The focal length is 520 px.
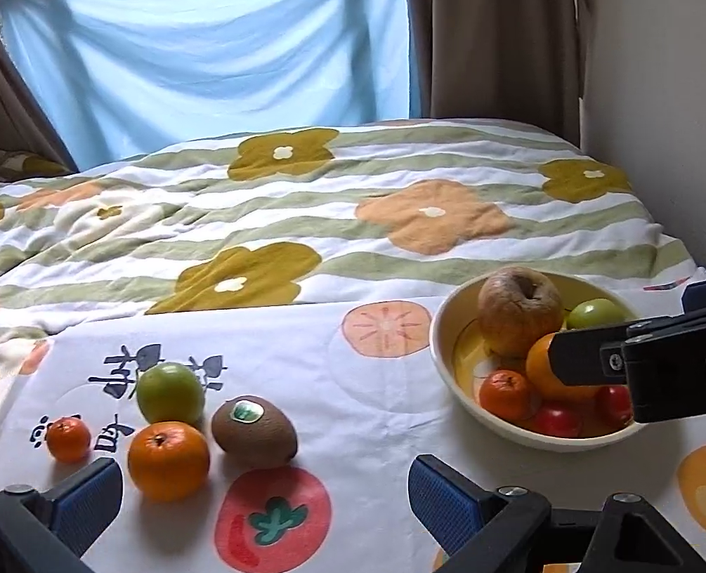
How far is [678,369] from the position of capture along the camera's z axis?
10.7cm

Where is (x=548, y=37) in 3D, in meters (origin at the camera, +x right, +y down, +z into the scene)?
(0.613, -0.755, 1.384)

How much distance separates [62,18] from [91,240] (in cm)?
92.4

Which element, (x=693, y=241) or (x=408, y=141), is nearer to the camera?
(x=693, y=241)

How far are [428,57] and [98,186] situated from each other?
1031mm

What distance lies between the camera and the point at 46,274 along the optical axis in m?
0.959

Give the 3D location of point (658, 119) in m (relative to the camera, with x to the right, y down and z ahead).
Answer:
(0.766, -0.424, 1.090)

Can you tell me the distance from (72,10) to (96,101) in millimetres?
337

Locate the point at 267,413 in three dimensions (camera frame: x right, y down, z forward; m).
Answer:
(-0.057, 0.086, 0.346)

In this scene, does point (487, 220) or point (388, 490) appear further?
point (487, 220)

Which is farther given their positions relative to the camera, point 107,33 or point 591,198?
point 107,33

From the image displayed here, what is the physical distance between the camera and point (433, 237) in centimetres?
93.1

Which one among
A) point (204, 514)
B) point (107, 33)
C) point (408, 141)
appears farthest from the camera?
point (107, 33)

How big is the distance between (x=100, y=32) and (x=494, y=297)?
1.594m

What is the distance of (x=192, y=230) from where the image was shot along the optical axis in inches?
41.10

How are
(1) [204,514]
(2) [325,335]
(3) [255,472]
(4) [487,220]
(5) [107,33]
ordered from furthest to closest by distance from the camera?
1. (5) [107,33]
2. (4) [487,220]
3. (2) [325,335]
4. (3) [255,472]
5. (1) [204,514]

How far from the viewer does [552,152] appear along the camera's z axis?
124.4 cm

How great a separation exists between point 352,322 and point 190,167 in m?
0.972

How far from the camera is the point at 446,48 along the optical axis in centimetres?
141.9

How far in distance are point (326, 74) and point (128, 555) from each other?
5.156ft

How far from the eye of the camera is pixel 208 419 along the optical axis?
387mm

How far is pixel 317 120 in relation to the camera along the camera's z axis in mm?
1671

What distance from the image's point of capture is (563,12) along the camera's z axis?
1306 millimetres
